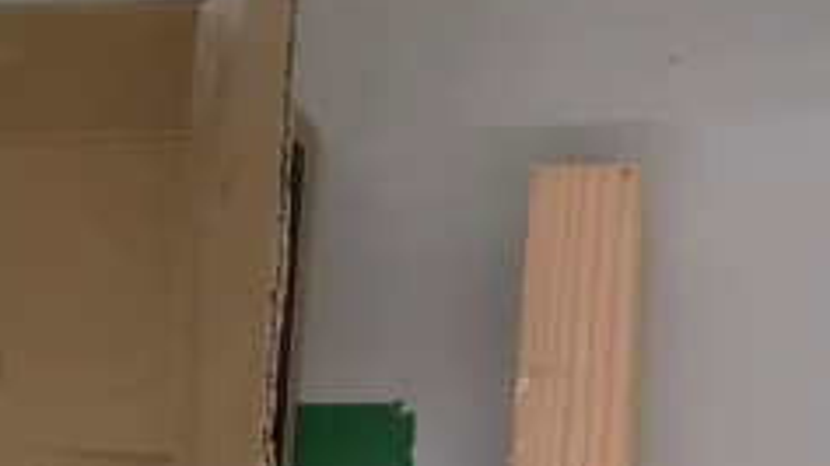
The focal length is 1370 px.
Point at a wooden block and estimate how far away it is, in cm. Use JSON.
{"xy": [572, 450], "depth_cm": 41.2}
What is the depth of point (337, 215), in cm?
51.0
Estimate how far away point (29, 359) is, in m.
0.522
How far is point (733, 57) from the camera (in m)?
0.482
